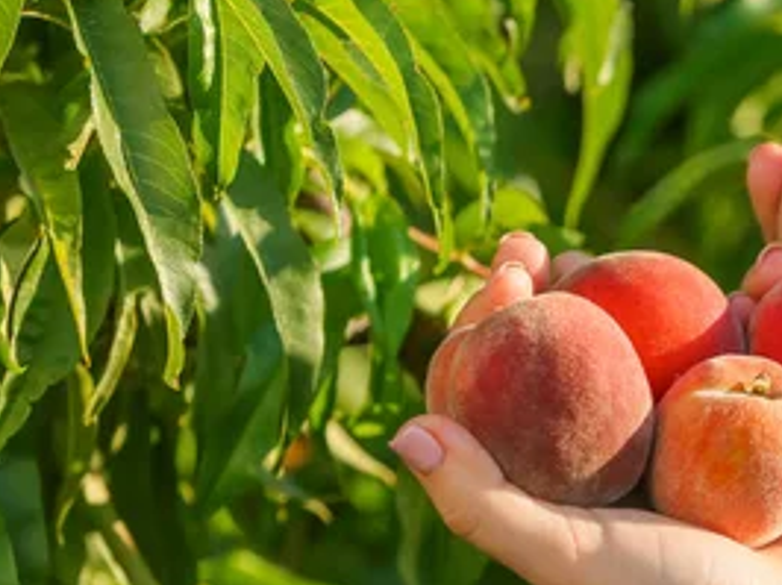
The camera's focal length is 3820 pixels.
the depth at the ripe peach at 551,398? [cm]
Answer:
110.5 cm
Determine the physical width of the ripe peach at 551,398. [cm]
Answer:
6.5 cm
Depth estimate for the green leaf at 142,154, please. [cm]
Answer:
106.1 cm
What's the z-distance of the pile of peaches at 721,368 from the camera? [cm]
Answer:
115.3 cm
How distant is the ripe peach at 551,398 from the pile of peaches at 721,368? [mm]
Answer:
68 mm
